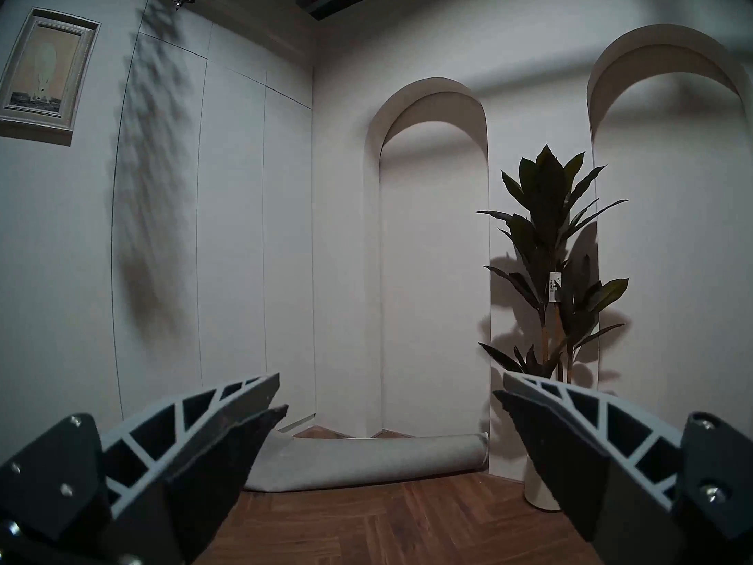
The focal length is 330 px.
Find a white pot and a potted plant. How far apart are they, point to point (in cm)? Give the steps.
White pot: pixel (536, 492), depth: about 133.7 cm
Potted plant: pixel (545, 190), depth: about 123.8 cm
Gap in the image plane: about 126.5 cm
Depth gap = 133.7 - 123.8 = 9.9 cm
Distance = sqrt(gap in the image plane^2 + depth gap^2) = sqrt(126.5^2 + 9.9^2) = 126.9 cm
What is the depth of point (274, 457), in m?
1.598
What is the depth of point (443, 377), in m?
1.984
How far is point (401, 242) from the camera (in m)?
2.133
